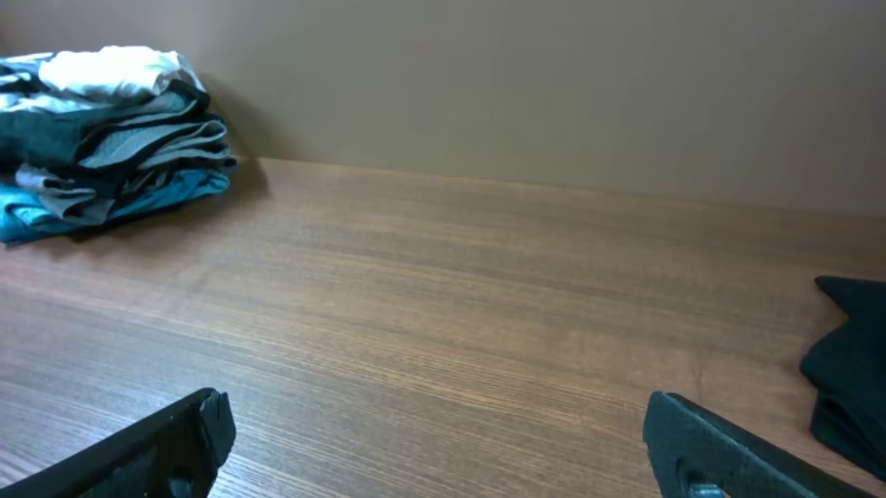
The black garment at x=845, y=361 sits 363 mm from the gripper's fingertips.
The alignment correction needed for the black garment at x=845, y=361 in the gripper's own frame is 285 mm to the right and 132 mm down.
